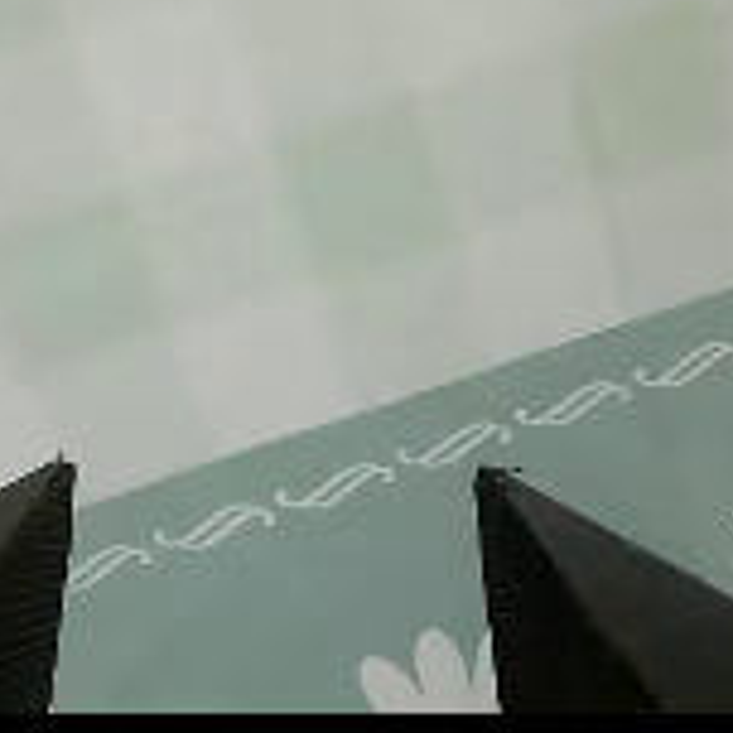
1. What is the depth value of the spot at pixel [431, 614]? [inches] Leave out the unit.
12.8
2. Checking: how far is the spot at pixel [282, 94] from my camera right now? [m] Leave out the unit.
0.277
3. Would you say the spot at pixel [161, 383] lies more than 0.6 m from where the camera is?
no
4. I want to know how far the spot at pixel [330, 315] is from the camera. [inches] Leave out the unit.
11.6
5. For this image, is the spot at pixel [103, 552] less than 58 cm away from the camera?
yes
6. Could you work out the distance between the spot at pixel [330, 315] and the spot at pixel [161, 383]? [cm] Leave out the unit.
4.6
